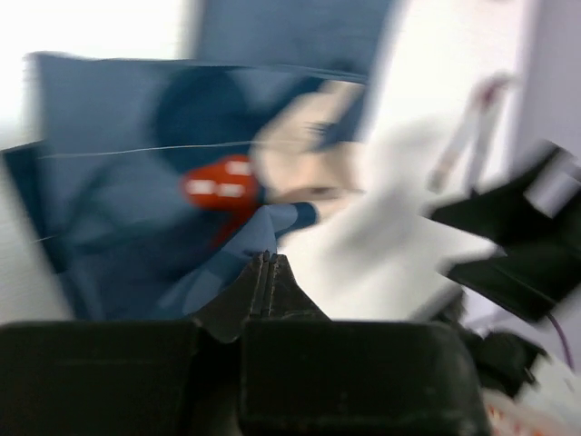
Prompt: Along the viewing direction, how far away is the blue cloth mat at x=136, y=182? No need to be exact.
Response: 0.20 metres.

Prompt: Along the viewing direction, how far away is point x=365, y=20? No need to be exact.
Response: 0.31 metres.

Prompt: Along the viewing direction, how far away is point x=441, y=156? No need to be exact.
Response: 0.47 metres.

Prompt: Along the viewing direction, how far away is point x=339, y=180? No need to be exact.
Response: 0.30 metres.

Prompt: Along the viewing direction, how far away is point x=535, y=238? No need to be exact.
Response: 0.31 metres.

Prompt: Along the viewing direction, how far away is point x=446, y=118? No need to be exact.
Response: 0.45 metres.

